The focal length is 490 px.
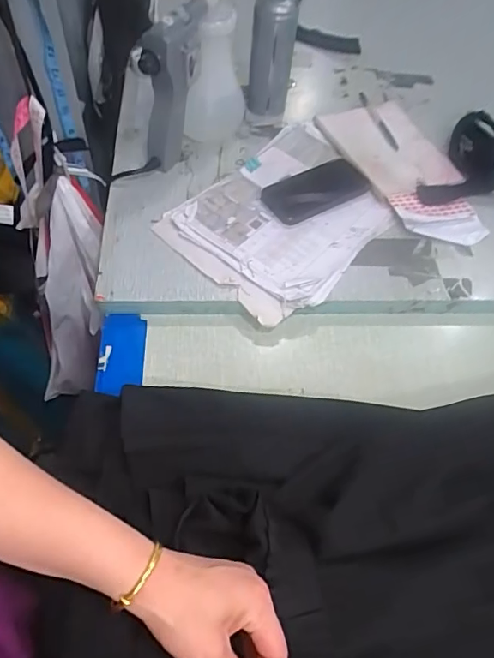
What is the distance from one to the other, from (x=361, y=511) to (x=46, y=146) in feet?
1.797

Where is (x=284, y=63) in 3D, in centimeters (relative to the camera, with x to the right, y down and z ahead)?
(5.9, -41.7, 76.9)

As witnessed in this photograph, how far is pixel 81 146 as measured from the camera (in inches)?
25.56

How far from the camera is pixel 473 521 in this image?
43.3 cm

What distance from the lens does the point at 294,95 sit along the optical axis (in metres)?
0.844

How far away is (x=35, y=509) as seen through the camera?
1.035 ft

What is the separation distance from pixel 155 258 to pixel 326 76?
520 millimetres

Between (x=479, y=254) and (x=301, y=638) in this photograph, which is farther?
(x=479, y=254)

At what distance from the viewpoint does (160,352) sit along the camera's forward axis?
57.6 centimetres

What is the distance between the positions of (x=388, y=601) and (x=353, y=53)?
90.8cm

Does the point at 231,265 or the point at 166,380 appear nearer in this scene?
the point at 166,380

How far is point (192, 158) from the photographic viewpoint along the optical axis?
0.728 meters

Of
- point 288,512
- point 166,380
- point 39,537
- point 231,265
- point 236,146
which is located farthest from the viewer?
point 236,146

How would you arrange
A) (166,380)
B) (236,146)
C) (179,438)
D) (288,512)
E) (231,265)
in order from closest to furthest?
(288,512)
(179,438)
(166,380)
(231,265)
(236,146)

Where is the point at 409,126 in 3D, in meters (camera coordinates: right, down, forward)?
(0.261, -0.326, 0.788)

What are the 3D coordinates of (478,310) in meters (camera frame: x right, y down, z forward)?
(0.299, -0.024, 0.631)

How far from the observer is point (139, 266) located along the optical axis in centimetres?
60.8

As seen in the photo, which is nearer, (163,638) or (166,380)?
(163,638)

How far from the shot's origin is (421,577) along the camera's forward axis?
1.313 feet

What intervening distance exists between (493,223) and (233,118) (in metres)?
0.409

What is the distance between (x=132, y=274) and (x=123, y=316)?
5.3 cm

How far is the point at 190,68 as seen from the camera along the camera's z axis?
0.630m

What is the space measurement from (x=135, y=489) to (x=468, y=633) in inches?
12.11
